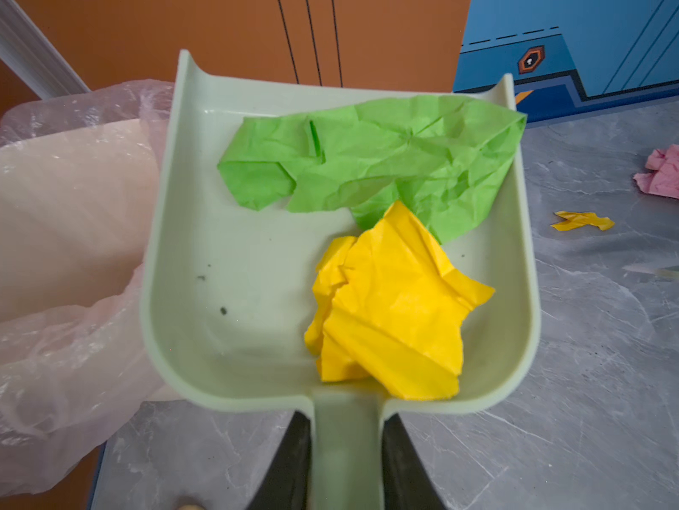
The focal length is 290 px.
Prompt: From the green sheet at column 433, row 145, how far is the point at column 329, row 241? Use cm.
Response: 5.5 centimeters.

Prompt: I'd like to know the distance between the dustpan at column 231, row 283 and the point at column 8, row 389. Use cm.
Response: 16.1 centimeters.

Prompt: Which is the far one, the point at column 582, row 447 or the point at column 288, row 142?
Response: The point at column 582, row 447.

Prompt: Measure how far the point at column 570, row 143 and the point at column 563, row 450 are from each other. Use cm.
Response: 49.5 centimeters.

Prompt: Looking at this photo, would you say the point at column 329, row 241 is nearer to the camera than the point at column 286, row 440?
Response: Nope.

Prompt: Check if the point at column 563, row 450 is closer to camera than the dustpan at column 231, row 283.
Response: Nope.

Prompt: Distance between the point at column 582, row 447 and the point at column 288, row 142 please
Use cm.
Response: 44.2 centimeters.

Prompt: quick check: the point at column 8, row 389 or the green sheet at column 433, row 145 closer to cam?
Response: The green sheet at column 433, row 145.

